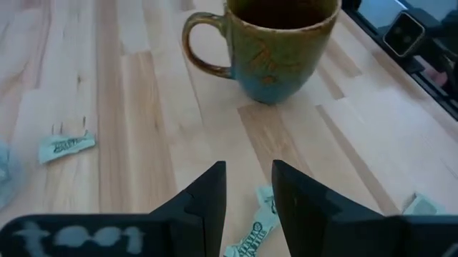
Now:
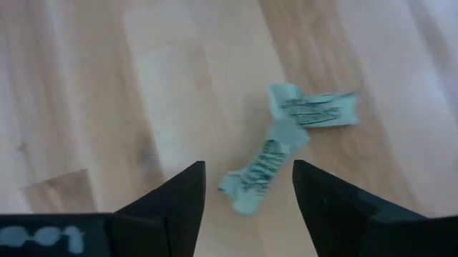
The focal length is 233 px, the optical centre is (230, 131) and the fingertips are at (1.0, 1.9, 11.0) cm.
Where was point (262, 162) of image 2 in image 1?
[251, 236]
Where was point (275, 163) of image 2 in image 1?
[260, 237]
